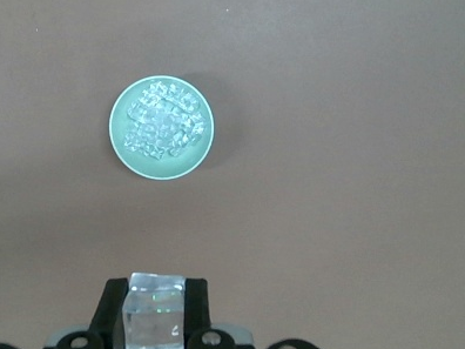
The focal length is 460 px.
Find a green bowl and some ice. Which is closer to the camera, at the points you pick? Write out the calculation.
Green bowl: pixel (168, 168), depth ≈ 60.8 cm
Ice: pixel (153, 306), depth ≈ 14.8 cm
Comparison: 14.8 < 60.8
Closer to the camera: ice
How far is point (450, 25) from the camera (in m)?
0.597
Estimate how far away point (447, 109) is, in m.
0.613
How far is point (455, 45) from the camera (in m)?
0.601
